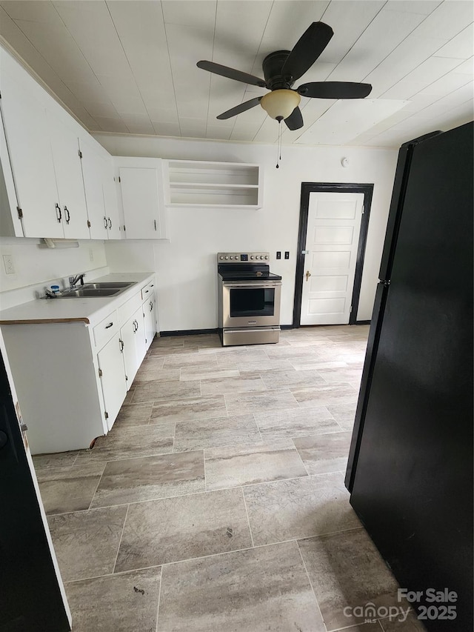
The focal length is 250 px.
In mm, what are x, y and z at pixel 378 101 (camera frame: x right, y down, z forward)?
(1356, -2054, 2400)

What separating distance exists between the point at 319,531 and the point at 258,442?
0.62 meters

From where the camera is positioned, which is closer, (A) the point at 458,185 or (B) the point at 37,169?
(A) the point at 458,185

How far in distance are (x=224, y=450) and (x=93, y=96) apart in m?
3.22

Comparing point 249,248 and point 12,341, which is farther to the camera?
point 249,248

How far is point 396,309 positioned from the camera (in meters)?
0.98

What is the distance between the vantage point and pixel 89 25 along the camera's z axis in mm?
1564

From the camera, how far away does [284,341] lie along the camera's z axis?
3.57 m

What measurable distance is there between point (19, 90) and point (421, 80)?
9.71ft

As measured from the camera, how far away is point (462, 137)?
0.71 metres

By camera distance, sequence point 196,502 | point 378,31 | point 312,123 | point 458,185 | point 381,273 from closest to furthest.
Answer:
point 458,185 < point 381,273 < point 196,502 < point 378,31 < point 312,123

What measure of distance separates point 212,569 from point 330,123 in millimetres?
3857

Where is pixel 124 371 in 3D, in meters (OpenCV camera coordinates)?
(-0.92, 0.46, 2.07)

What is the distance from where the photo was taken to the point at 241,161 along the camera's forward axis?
339 centimetres

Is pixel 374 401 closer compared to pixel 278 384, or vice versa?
pixel 374 401

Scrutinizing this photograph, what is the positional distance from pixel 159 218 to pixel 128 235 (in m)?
0.43

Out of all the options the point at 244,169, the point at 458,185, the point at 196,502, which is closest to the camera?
the point at 458,185

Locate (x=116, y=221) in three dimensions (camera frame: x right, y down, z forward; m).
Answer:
(-1.41, -1.10, 2.94)

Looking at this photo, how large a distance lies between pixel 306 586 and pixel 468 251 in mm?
1350

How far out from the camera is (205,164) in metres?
3.21

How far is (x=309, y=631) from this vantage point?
89 centimetres

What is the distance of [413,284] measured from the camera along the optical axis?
90 cm

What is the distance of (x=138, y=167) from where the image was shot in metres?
2.95
